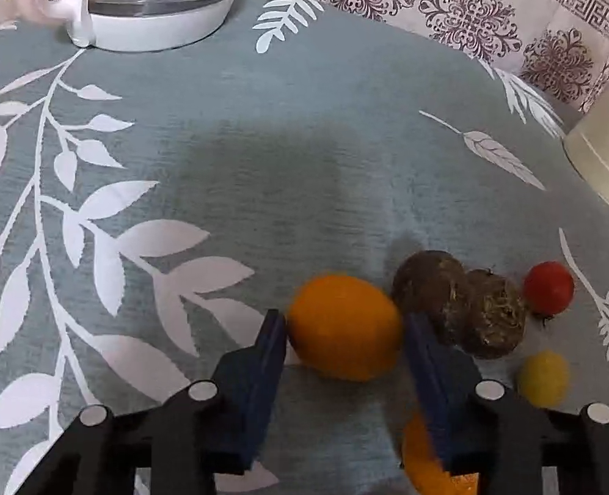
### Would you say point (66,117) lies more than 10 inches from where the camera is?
no

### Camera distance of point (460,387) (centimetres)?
7.8 centimetres

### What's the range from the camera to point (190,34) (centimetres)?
24.0 centimetres

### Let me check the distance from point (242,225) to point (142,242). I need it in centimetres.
4.4 centimetres

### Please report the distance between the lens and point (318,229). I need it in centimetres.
17.1 centimetres

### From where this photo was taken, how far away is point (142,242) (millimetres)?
143 millimetres

